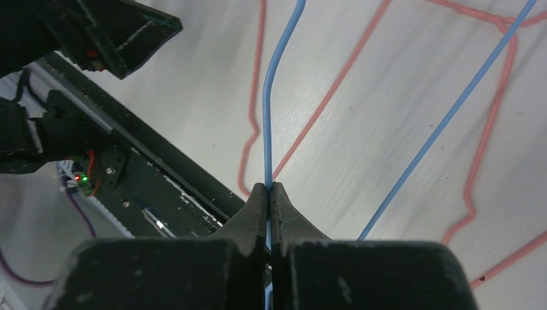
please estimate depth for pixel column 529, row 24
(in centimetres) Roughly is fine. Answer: 21 cm
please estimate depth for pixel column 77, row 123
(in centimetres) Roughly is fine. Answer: 41 cm
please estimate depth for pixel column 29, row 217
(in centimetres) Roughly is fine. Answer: 52 cm
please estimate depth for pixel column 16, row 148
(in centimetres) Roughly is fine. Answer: 32 cm
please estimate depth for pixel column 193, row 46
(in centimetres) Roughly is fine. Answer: 33 cm
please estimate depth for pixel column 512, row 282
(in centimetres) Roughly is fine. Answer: 23 cm
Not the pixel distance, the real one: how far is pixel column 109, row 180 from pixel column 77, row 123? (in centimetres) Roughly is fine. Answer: 10 cm
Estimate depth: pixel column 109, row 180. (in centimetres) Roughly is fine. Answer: 41 cm
